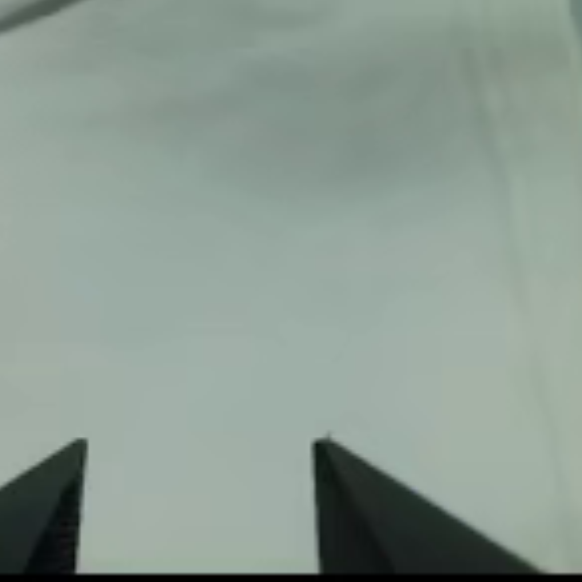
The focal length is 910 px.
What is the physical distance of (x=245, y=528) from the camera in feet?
0.932

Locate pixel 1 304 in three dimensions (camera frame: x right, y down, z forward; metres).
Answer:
(-0.098, 0.005, 0.302)

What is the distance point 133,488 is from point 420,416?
4.12 inches

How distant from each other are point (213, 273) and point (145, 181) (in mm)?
34

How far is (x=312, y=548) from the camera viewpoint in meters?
0.276

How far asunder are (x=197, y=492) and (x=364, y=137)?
4.94 inches

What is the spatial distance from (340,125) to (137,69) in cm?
6.2

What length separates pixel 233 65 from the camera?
0.244m

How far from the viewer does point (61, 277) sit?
0.944 feet

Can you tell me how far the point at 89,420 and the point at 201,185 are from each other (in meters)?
0.094

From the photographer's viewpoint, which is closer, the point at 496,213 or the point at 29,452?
the point at 496,213

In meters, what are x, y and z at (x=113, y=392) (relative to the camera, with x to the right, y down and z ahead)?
(-0.058, 0.033, 0.293)

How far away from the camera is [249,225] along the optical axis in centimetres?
25.6

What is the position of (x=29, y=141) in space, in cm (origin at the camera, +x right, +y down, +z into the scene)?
(-8.1, -4.7, 27.7)

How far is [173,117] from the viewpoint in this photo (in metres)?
0.255

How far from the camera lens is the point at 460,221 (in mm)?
232

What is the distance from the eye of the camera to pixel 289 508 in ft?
0.904

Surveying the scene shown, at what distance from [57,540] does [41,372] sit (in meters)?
0.146

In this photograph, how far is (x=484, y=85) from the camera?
0.220 m
